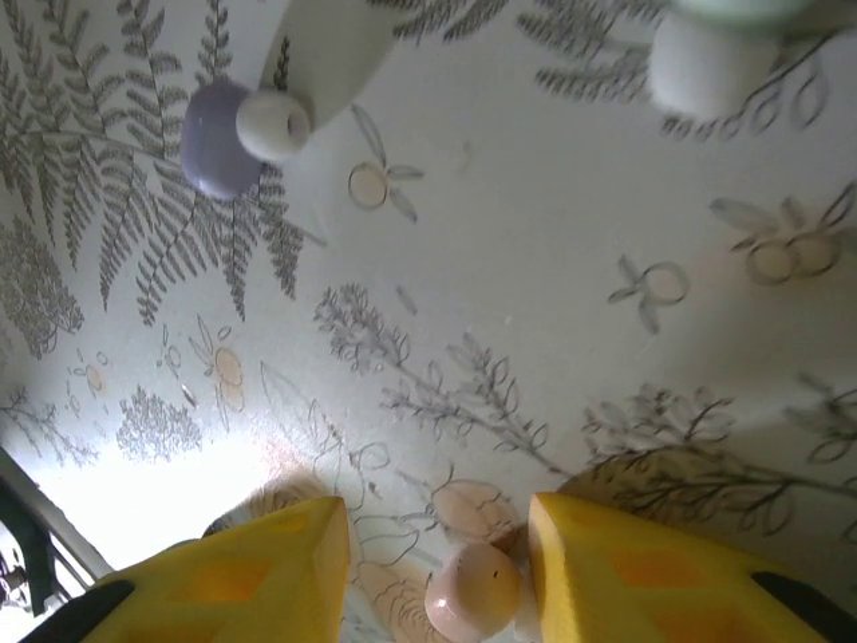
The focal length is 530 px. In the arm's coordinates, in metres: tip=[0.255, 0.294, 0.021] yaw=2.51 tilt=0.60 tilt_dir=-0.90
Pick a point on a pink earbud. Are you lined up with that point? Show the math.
Pink earbud: at (472, 591)
Spot straight below the gripper: (466, 492)
Gap right in the image ≈ 0.010 m
Gap up in the image ≈ -0.008 m
Image right, in the arm's axes = (cos(yaw), sin(yaw)) = (cos(2.51), sin(2.51)) = (-0.807, 0.590)
Image up, in the arm's axes = (-sin(yaw), cos(yaw)) = (-0.590, -0.807)
Move = gap right × image right + gap up × image up = 0.010 × (-0.807, 0.590) + (-0.008) × (-0.590, -0.807) = (-0.003, 0.012) m
New position = tip + move = (0.255, 0.294) + (-0.003, 0.012) = (0.252, 0.306) m
Length of the move = √((-0.003)² + 0.012²) = 0.012 m
Lined up (within 0.02 m)? 0.012 < 0.02, so yes
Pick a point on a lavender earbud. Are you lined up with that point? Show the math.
Lavender earbud: at (214, 145)
Spot straight below the gripper: (466, 492)
Gap right in the image ≈ -0.043 m
Gap up in the image ≈ 0.065 m
Image right, in the arm's axes = (cos(yaw), sin(yaw)) = (cos(2.51), sin(2.51)) = (-0.807, 0.590)
Image up, in the arm's axes = (-sin(yaw), cos(yaw)) = (-0.590, -0.807)
Move = gap right × image right + gap up × image up = -0.043 × (-0.807, 0.590) + 0.065 × (-0.590, -0.807) = (-0.004, -0.078) m
New position = tip + move = (0.255, 0.294) + (-0.004, -0.078) = (0.251, 0.216) m
Length of the move = √((-0.004)² + (-0.078)²) = 0.078 m
Lined up (within 0.02 m)? 0.078 ≥ 0.02, so no
